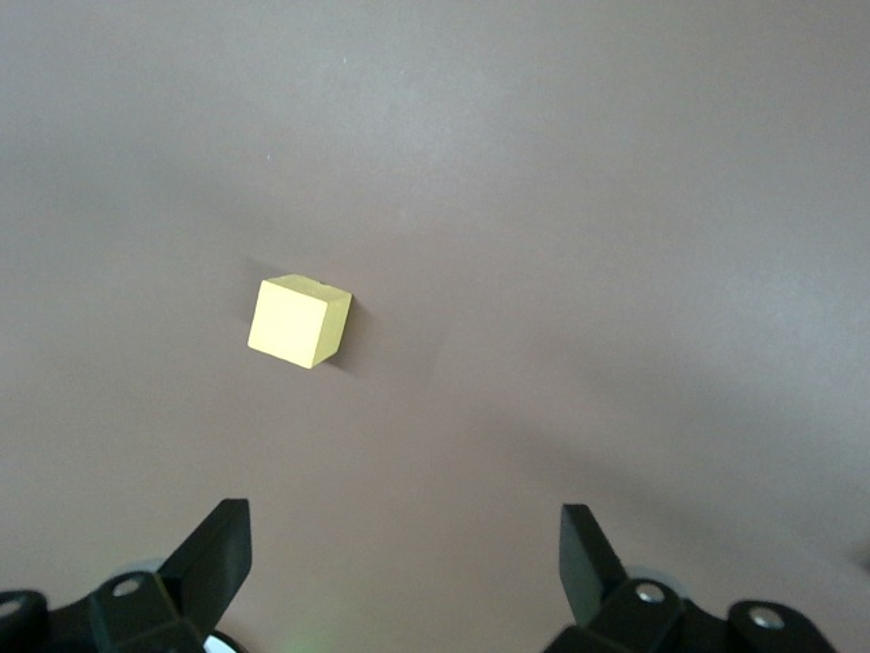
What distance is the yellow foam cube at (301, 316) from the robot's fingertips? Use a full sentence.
Measured at the fingertips, my distance to the yellow foam cube at (301, 316) is 0.298 meters.
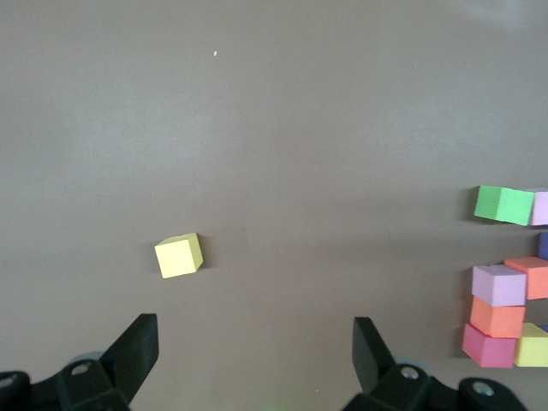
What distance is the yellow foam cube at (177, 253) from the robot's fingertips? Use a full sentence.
Measured at the fingertips, my distance to the yellow foam cube at (177, 253) is 0.442 meters.
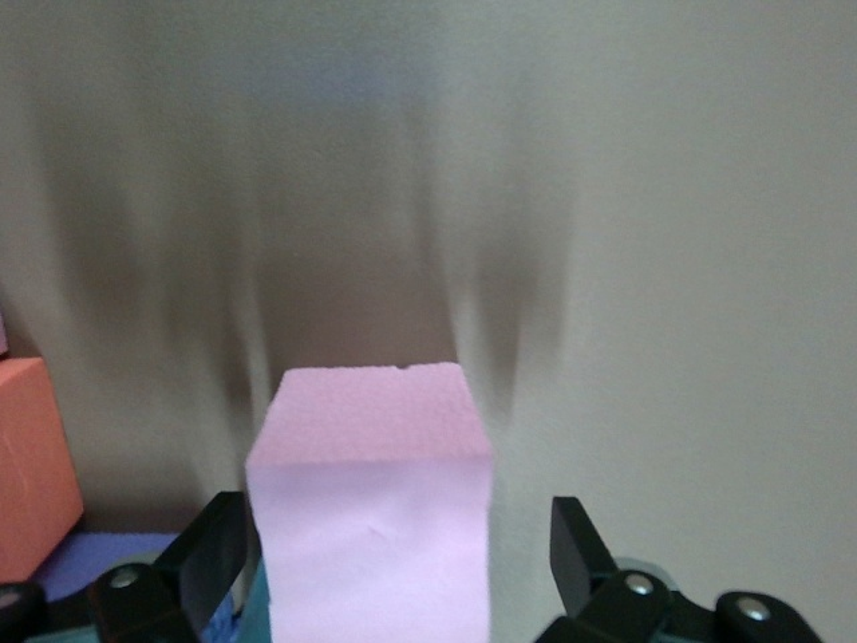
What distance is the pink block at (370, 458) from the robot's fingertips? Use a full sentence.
Measured at the fingertips, my distance to the pink block at (370, 458) is 0.052 meters.
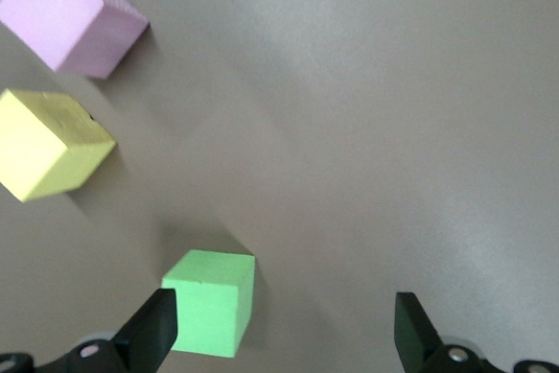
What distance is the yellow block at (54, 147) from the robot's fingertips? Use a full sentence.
Measured at the fingertips, my distance to the yellow block at (54, 147) is 0.222 meters.
